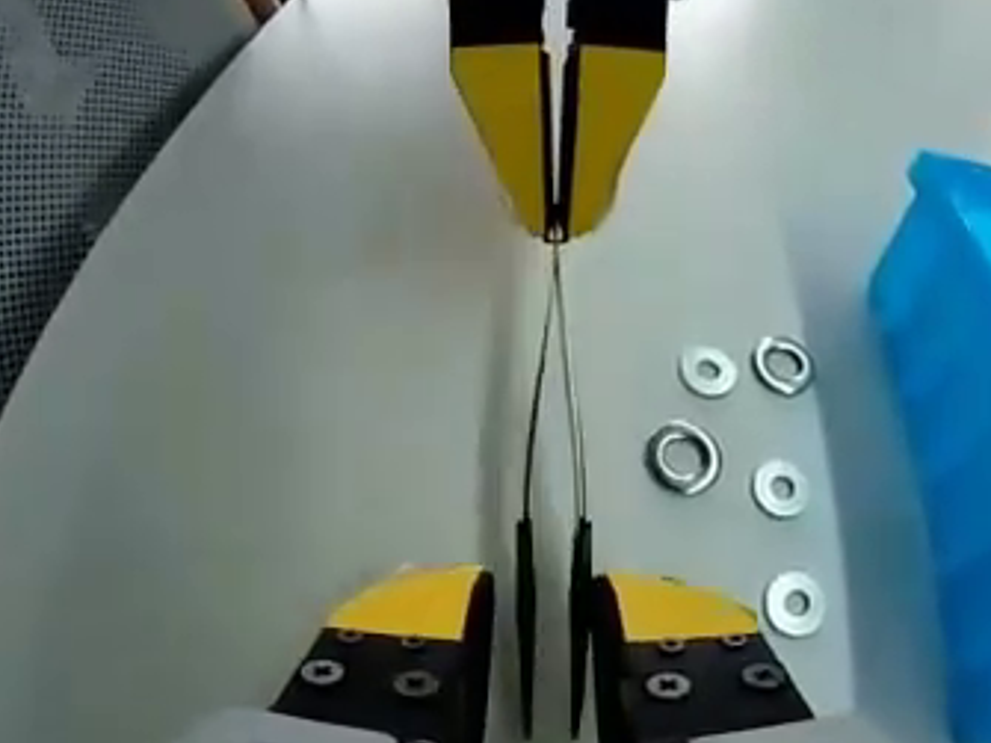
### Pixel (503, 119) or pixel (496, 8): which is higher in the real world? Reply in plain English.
Pixel (496, 8) is higher.

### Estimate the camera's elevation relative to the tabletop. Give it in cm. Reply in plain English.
It's 13.6 cm up.

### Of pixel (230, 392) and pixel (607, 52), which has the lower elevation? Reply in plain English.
It's pixel (230, 392).

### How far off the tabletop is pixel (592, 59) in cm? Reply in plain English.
It's 7.1 cm up.

